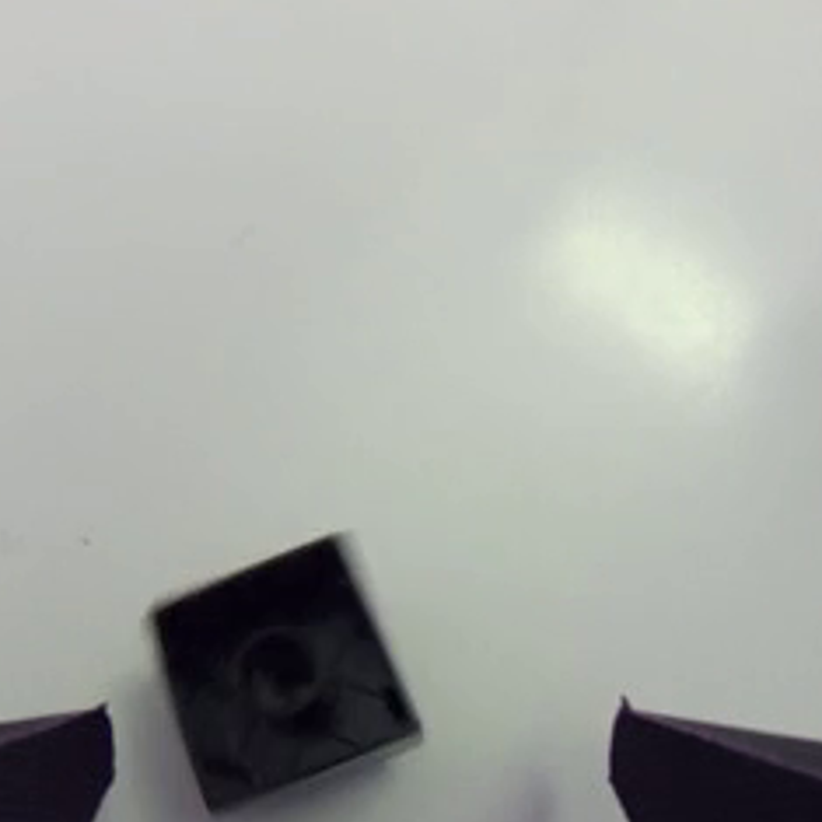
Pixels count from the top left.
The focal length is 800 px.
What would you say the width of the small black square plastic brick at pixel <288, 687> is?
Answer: 1.2 inches
